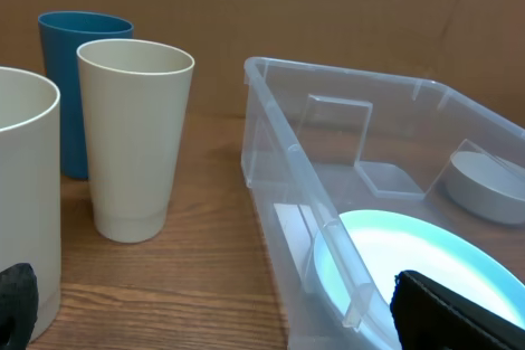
For the white bowl at x=496, y=188, what's the left/right correction for the gripper? A rough figure will do.
right 30cm
From the tips of the fingers, how far forward along the approach axis is the white bowl at x=496, y=188? A rough figure will do.
around 26cm
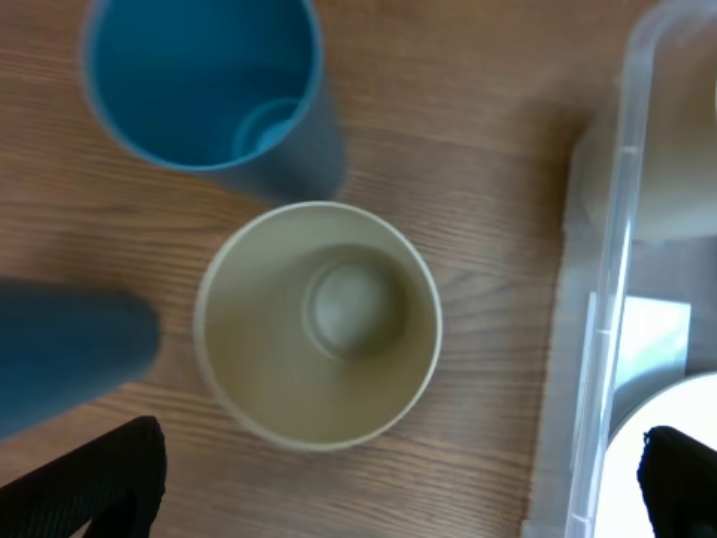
For the dark blue plastic cup at x=206, y=88, what's the left/right correction for the gripper? A rough figure will do.
left 11cm
From the tips of the fingers, how far forward along the approach axis is the dark blue plastic cup at x=206, y=88? A rough figure will do.
around 22cm
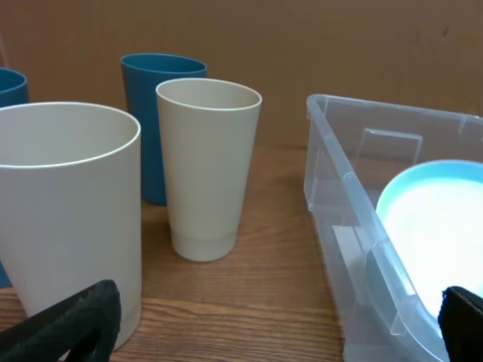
For the dark blue cup at x=139, y=79, what's the left/right correction for the gripper? A rough figure will do.
left 14cm
From the tips of the fingers, how far forward along the approach axis is the dark blue cup at x=139, y=79? A rough figure will do.
around 26cm
